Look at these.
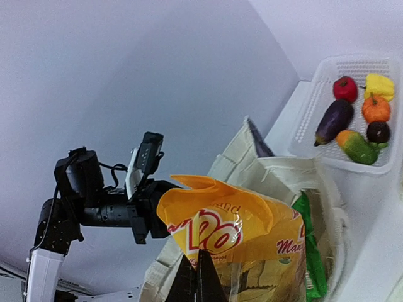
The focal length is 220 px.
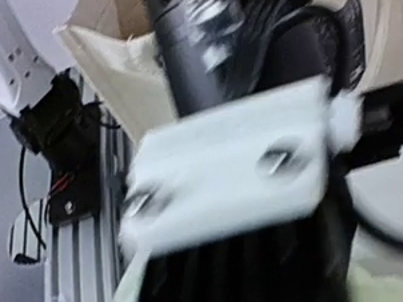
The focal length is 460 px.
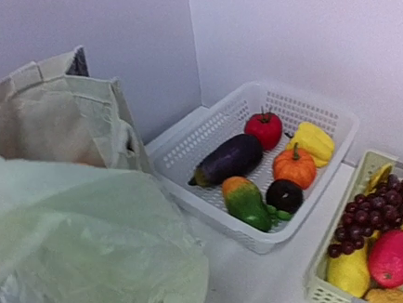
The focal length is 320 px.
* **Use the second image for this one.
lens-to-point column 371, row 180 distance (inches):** 19.0
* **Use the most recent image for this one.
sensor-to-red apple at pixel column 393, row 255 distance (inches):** 13.9
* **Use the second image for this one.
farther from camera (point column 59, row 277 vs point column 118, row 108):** point column 59, row 277
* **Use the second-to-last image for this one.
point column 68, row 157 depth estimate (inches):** 22.5
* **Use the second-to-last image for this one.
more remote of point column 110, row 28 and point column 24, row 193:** point column 24, row 193
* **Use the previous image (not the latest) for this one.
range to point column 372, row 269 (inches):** 16.4
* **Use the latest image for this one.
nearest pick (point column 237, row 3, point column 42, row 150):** point column 42, row 150
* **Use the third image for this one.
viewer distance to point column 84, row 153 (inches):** 19.0
